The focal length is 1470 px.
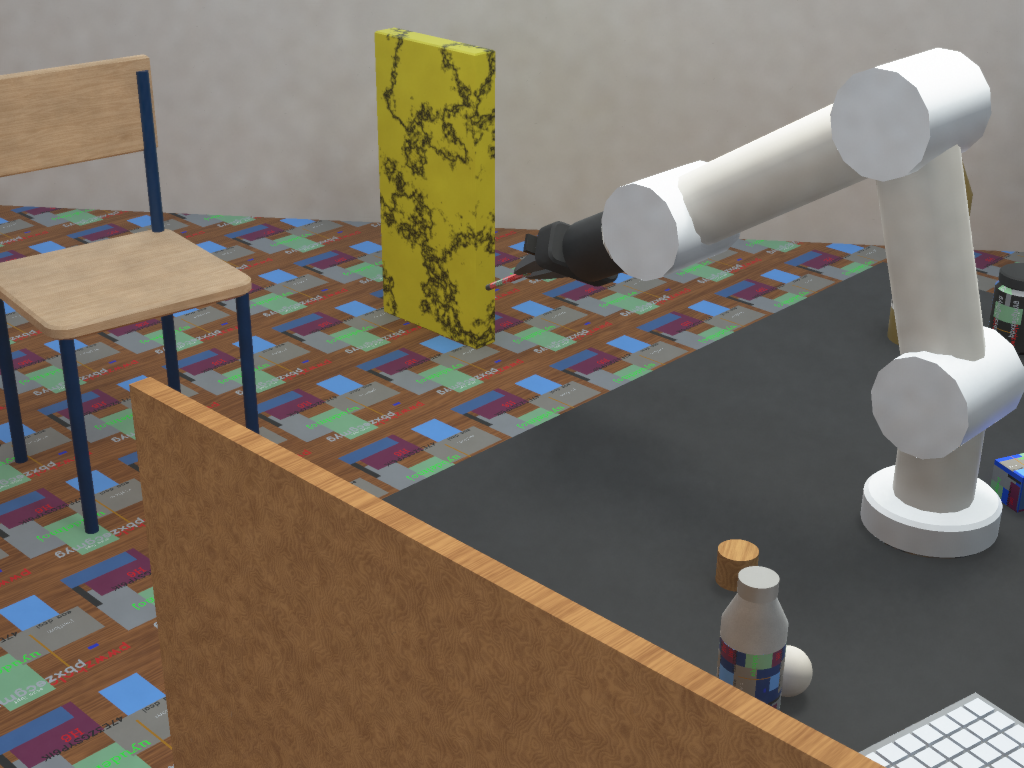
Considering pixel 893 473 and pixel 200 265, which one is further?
pixel 200 265

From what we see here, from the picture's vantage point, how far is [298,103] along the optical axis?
4595mm

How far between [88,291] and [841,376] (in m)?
1.78

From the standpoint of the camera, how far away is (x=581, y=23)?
4384 millimetres

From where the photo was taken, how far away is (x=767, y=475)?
1.48 metres

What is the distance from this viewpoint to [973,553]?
133.6 cm

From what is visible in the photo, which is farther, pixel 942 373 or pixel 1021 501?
pixel 1021 501

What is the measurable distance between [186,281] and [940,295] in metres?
2.03

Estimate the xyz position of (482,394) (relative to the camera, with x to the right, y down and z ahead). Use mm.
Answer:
(-72, 26, 3590)

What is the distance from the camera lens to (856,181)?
1.31 m

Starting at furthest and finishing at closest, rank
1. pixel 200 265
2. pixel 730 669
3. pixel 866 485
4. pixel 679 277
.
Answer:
pixel 679 277 → pixel 200 265 → pixel 866 485 → pixel 730 669

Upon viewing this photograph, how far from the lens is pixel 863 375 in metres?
1.69

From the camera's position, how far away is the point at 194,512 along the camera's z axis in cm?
117.3

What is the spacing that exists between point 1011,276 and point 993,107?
2.85m

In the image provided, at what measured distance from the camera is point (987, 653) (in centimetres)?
120.6

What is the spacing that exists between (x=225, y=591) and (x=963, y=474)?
66.1cm

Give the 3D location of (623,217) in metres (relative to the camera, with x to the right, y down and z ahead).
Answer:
(0.108, -0.161, 1.419)

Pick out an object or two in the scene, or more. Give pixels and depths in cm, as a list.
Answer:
- bottle [754,637]: 107.0 cm
